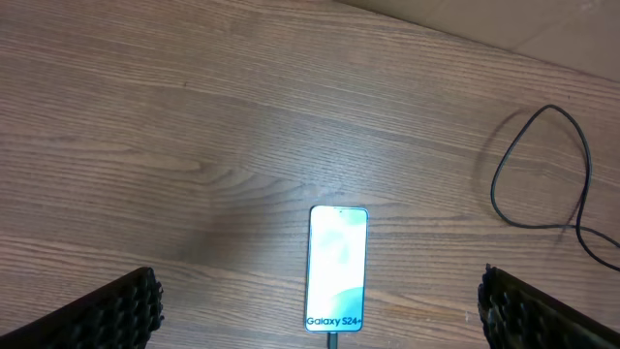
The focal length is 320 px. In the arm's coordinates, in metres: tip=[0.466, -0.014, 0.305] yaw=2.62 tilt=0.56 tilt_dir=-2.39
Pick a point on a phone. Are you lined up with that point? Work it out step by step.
Phone: at (339, 223)
Going straight down, the gripper lands at: (264, 219)
Gap right in the picture ≈ 0.094 m
Gap up in the picture ≈ -0.003 m
Picture right, in the arm's axes = (cos(yaw), sin(yaw)) = (cos(2.62), sin(2.62)) = (-0.867, 0.498)
Picture up, in the arm's axes = (-sin(yaw), cos(yaw)) = (-0.498, -0.867)
Move = gap right × picture right + gap up × picture up = 0.094 × (-0.867, 0.498) + (-0.003) × (-0.498, -0.867) = (-0.080, 0.049) m
Goal = tip + move = (0.466, -0.014) + (-0.080, 0.049) = (0.386, 0.035) m
Length of the move = √((-0.080)² + 0.049²) = 0.094 m
Lined up (within 0.02 m)? 0.094 ≥ 0.02, so no
